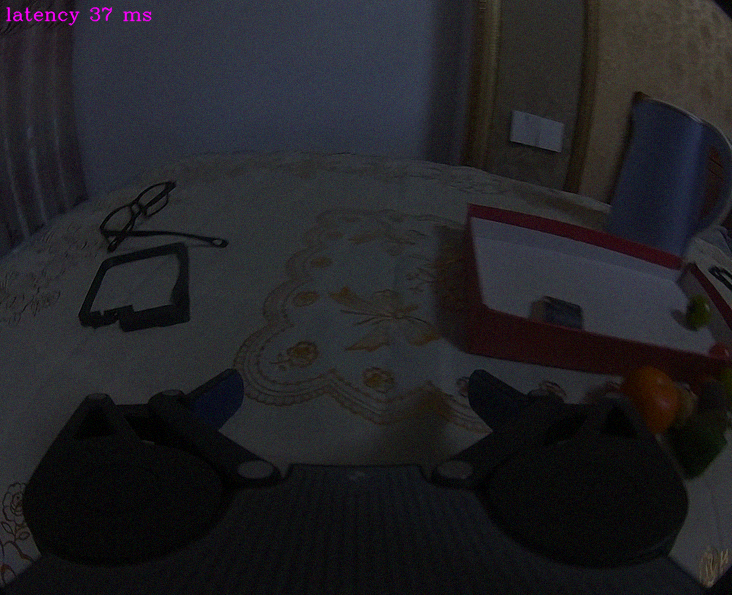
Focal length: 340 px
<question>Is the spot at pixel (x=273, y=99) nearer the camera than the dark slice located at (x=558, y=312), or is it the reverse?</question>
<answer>The dark slice located at (x=558, y=312)</answer>
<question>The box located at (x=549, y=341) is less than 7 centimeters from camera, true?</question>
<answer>No</answer>
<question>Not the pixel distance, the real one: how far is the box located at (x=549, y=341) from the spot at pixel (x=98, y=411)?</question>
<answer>20.9 centimeters</answer>
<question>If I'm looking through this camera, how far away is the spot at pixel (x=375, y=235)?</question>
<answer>32.0 centimeters</answer>
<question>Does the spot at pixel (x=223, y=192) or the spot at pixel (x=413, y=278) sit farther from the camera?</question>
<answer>The spot at pixel (x=223, y=192)</answer>
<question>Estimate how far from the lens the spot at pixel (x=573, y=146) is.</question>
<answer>77.5 centimeters</answer>
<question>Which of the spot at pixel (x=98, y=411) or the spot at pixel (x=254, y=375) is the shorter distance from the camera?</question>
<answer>The spot at pixel (x=98, y=411)</answer>
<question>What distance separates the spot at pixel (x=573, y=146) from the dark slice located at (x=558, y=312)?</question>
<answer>89.6 centimeters</answer>
